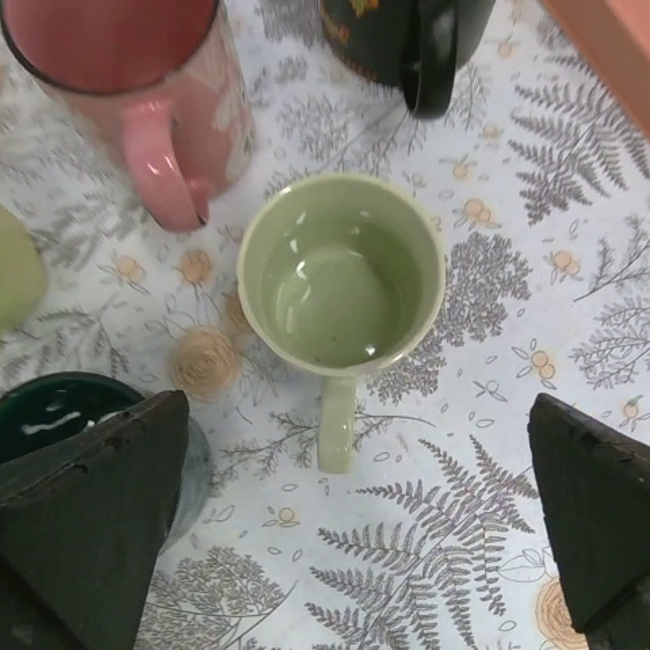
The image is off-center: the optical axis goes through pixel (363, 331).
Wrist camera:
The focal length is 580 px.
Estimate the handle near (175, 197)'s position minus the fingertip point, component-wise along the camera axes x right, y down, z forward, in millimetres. (-73, -72, 82)
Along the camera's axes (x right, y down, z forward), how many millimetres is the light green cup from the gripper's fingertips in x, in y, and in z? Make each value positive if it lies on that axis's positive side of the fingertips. (-10, -63, 177)
